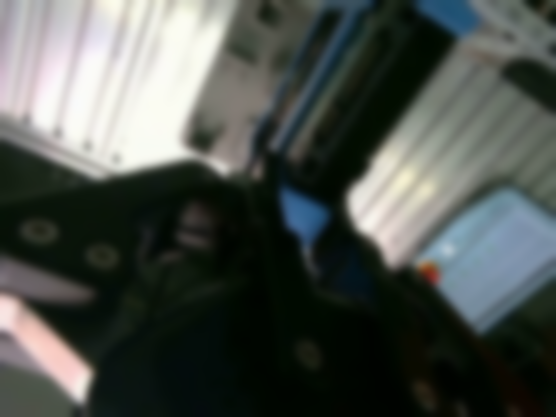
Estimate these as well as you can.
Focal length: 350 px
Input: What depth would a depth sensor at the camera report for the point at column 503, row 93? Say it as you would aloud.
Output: Forty-five centimetres.
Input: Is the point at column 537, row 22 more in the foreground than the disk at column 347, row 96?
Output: No.
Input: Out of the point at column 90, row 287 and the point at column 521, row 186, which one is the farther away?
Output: The point at column 521, row 186.
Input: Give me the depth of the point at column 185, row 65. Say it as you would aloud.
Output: Forty-two centimetres.
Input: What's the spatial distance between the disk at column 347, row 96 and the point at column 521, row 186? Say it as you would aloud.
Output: Fifty-three centimetres.
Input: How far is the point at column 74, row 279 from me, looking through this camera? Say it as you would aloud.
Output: Six centimetres.
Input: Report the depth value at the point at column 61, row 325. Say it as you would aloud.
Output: Six centimetres.
